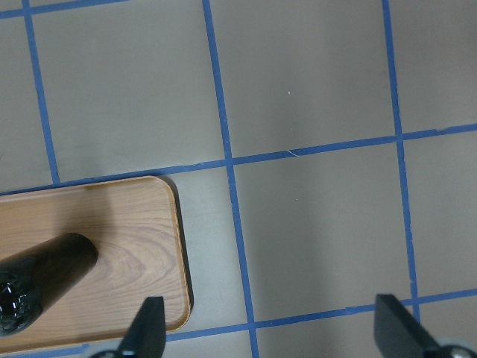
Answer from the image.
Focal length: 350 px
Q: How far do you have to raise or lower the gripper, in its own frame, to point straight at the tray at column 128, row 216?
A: 1.2 inches down
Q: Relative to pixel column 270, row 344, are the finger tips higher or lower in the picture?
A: higher
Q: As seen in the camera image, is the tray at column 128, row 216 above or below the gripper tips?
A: above
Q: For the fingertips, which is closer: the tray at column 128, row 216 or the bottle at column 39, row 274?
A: the bottle
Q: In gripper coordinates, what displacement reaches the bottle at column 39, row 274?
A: 8.5 inches left, 2.2 inches down, 7.0 inches forward
